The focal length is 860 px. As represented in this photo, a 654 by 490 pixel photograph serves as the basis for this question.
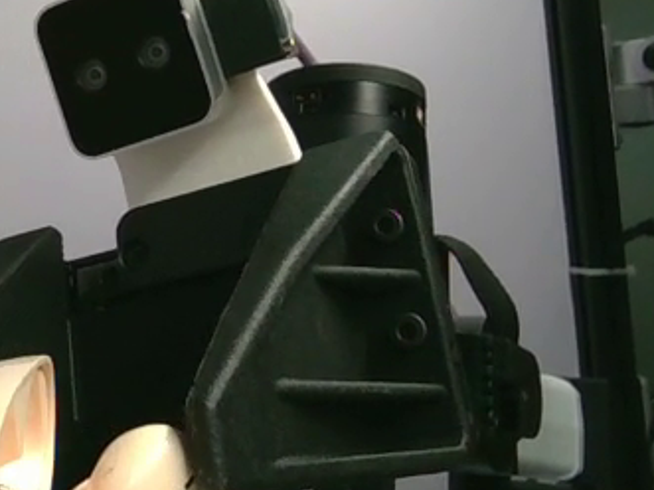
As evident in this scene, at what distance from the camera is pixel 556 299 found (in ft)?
2.444

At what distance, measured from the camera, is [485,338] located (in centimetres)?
30.3

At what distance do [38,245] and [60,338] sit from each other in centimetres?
2.5

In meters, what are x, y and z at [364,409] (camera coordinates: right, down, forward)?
(0.006, 0.029, 0.157)

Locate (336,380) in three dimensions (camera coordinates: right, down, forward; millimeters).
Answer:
(1, 24, 157)

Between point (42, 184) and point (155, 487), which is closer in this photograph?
point (155, 487)

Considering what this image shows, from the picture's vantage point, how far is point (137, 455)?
113 millimetres

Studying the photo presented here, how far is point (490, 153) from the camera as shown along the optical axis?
2.392 feet

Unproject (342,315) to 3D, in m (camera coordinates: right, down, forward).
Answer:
(0.002, 0.013, 0.170)

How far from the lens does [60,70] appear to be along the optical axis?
208mm

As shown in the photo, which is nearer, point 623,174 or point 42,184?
point 42,184

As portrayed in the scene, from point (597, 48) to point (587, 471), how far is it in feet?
1.135

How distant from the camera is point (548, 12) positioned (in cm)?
73.8

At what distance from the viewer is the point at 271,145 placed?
206 mm

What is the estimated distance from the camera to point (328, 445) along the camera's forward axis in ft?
0.482

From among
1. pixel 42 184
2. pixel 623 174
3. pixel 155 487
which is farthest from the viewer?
pixel 623 174

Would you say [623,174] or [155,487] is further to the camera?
[623,174]

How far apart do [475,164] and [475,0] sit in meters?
0.133

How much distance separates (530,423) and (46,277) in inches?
7.90

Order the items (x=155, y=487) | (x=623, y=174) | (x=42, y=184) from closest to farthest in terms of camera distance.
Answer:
(x=155, y=487), (x=42, y=184), (x=623, y=174)

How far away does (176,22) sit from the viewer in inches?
7.92

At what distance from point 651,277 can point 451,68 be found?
222mm

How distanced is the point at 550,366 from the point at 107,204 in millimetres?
374
